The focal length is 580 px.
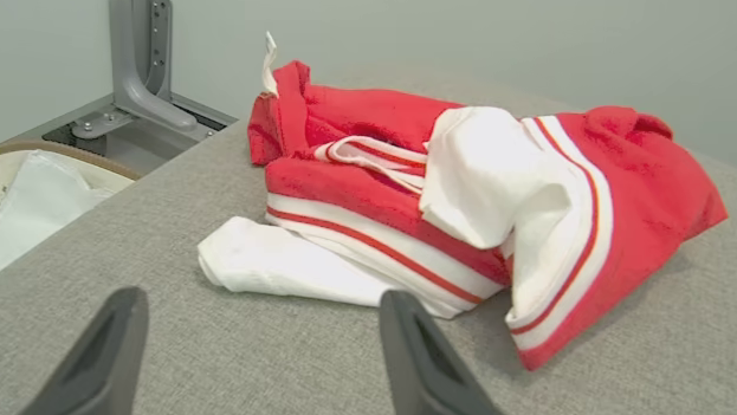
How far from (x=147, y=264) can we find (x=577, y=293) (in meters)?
0.169

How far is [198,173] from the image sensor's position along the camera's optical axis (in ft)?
1.007

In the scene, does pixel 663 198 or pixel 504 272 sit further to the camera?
pixel 663 198

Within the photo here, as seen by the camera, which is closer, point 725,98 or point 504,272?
point 504,272

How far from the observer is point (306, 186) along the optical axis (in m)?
0.257

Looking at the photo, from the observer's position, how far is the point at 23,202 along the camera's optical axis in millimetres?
665

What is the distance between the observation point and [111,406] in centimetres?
7.5

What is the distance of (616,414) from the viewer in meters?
0.226

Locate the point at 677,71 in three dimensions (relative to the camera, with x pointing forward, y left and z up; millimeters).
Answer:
(725, -329, 144)

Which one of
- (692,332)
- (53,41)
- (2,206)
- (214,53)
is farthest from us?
(214,53)

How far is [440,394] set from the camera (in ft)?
0.267

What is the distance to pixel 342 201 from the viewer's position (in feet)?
0.830

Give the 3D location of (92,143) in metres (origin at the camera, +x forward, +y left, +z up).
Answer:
(0.949, 0.471, 0.116)

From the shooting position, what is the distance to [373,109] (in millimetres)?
328

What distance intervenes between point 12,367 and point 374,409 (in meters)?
0.133

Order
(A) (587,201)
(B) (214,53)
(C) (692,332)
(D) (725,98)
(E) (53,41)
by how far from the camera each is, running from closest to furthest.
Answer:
(A) (587,201) < (C) (692,332) < (D) (725,98) < (E) (53,41) < (B) (214,53)

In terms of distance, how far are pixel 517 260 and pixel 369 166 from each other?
0.082 meters

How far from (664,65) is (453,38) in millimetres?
231

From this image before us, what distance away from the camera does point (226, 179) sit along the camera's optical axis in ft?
0.999

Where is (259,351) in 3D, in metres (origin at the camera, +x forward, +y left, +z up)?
(0.214, 0.041, -0.055)

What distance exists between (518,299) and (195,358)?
4.61 inches

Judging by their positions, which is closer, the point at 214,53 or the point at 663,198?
the point at 663,198

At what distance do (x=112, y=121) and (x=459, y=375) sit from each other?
99.0 centimetres
